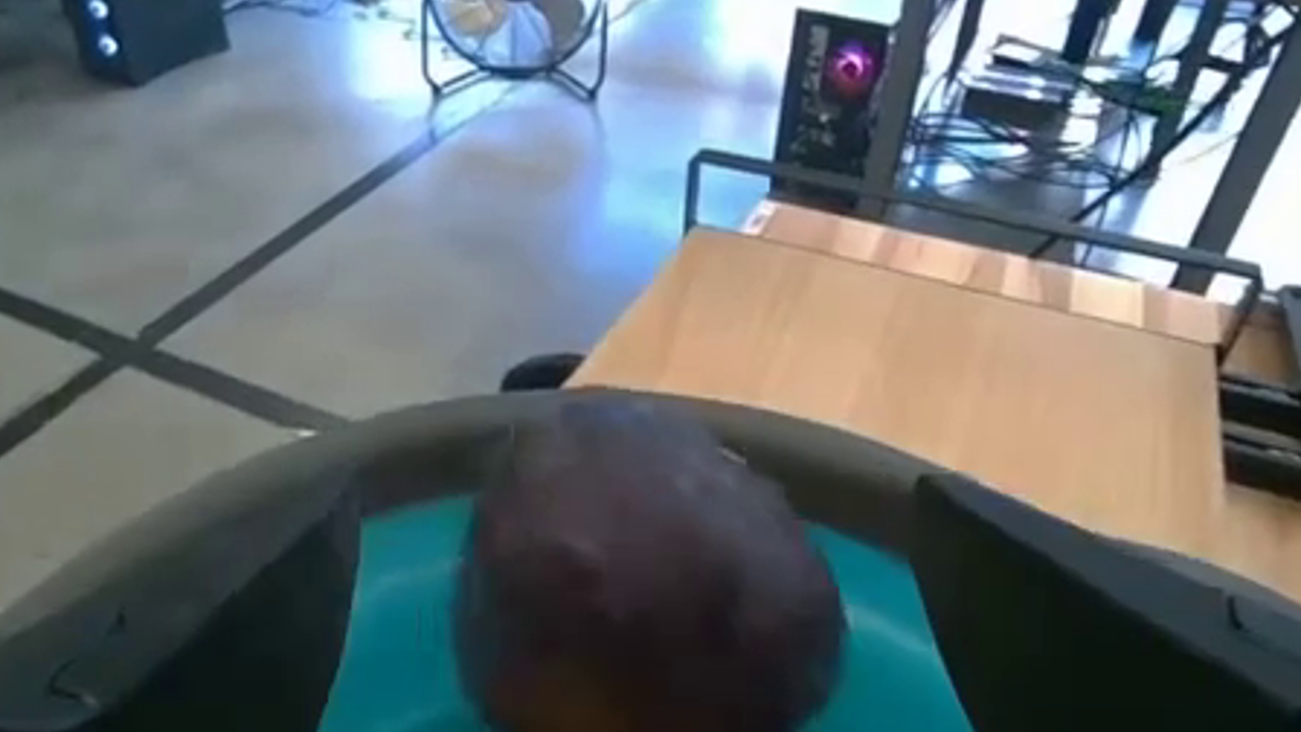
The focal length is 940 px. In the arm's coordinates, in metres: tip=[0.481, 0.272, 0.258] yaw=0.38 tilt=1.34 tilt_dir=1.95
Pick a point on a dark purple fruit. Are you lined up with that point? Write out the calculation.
Dark purple fruit: at (634, 686)
Going straight down, the gripper lands at: (649, 674)
Gap right in the image ~ -0.002 m
Gap up in the image ~ 0.001 m
Image right, in the arm's axes = (cos(yaw), sin(yaw)) = (cos(0.38), sin(0.38)) = (0.929, 0.371)
Image up, in the arm's axes = (-sin(yaw), cos(yaw)) = (-0.371, 0.929)
Move = gap right * image right + gap up * image up = -0.002 * (0.929, 0.371) + 0.001 * (-0.371, 0.929) = (-0.002, 0.000) m
Goal = tip + move = (0.481, 0.272) + (-0.002, 0.000) = (0.479, 0.272) m
Length of the move = sqrt((-0.002)**2 + 0.000**2) = 0.002 m
Lined up (within 0.02 m)? 0.002 < 0.02, so yes
